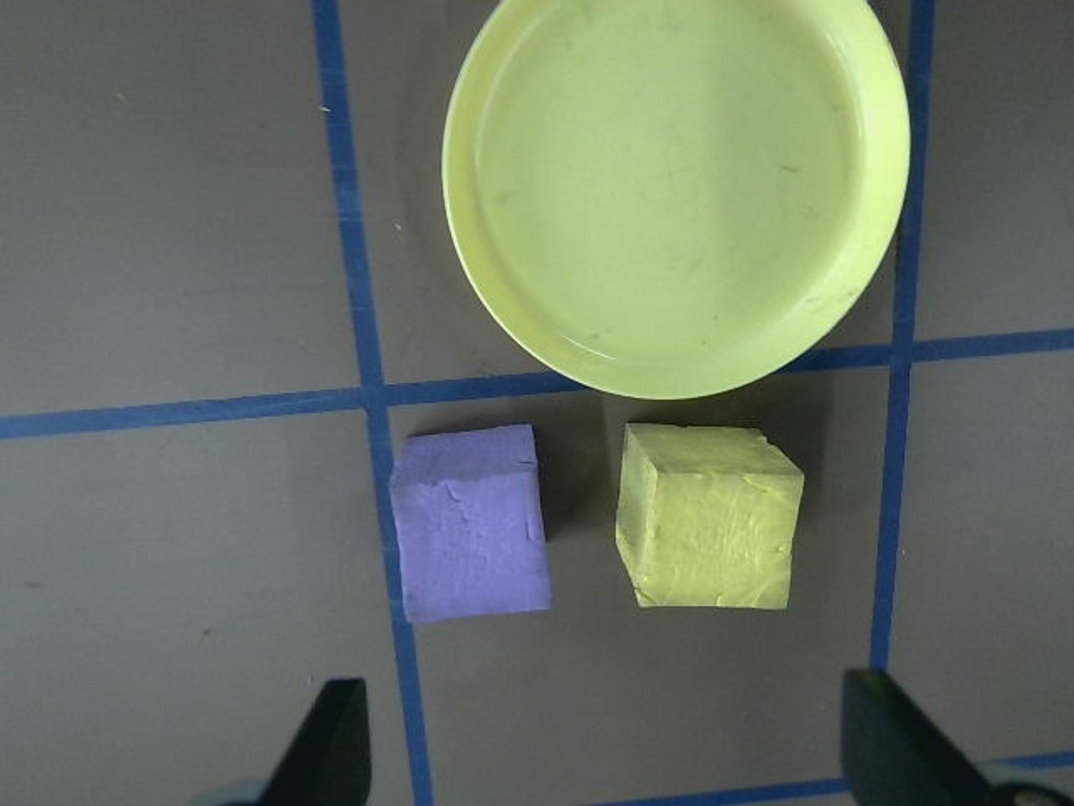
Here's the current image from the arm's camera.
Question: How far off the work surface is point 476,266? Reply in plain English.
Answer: Its height is 1.7 centimetres.

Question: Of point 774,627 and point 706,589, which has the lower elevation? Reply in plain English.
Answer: Point 774,627 is lower.

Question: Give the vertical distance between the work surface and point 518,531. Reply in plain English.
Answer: Its height is 5.9 centimetres.

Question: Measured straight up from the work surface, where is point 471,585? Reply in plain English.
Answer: It's 5.7 centimetres up.

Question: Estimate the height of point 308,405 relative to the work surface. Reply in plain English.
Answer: Its height is 0.0 centimetres.

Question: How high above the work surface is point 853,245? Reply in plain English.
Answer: It's 1.5 centimetres up.

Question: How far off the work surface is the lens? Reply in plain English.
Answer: It's 33.0 centimetres up.

